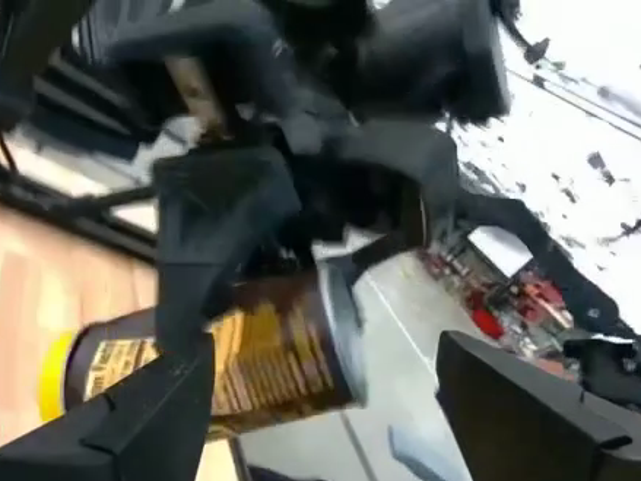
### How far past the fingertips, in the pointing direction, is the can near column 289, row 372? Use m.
Approx. 0.029 m.

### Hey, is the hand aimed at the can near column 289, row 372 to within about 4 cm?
Yes.

